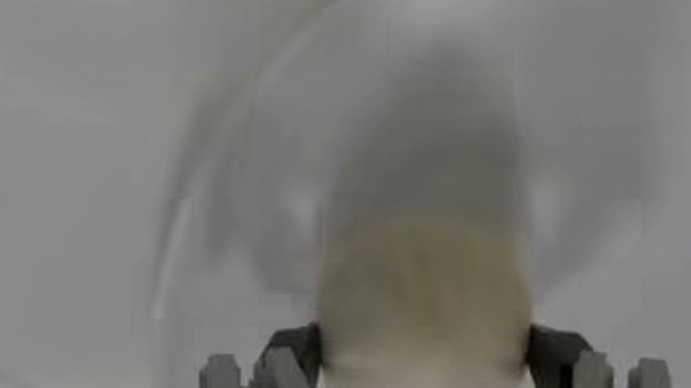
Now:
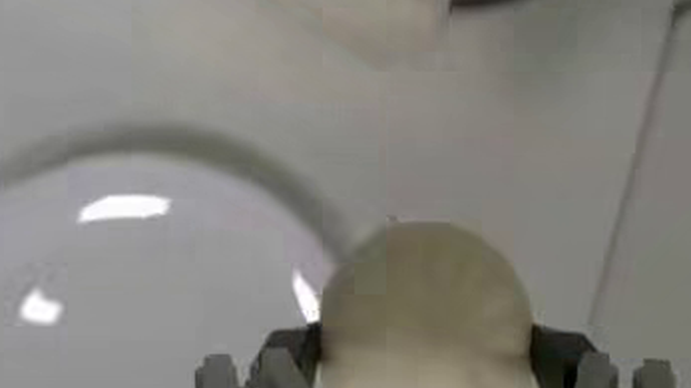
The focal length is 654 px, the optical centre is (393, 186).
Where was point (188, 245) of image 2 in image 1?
[607, 90]
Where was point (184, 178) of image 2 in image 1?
out of view
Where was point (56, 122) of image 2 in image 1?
out of view
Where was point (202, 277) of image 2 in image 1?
[642, 143]
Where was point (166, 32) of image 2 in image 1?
out of view
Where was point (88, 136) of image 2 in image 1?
out of view
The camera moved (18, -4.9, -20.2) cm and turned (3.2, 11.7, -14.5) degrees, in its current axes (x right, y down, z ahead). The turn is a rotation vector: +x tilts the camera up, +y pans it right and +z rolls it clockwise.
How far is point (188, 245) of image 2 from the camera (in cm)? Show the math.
Same point in image 1: (607, 90)
Lens distortion: small
Corrected for the turn = (607, 90) rotated by (-3.2, -11.7, 14.5) degrees = (479, 168)
Shift in x = 479 - 188 = 291 px
Pixels from centre = 479 - 393 = 86 px
Depth = (focal length × move right - pixels from centre × move ahead) / shift = (654 × 18 - 86 × (-20.2)) / 291 = (11772 - (-1737.2)) / 291 = 13509.2 / 291 = 46.4 cm
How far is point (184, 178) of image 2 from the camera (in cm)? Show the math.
Same point in image 1: out of view, so can't triangulate
Depth ≈ 44.8 cm
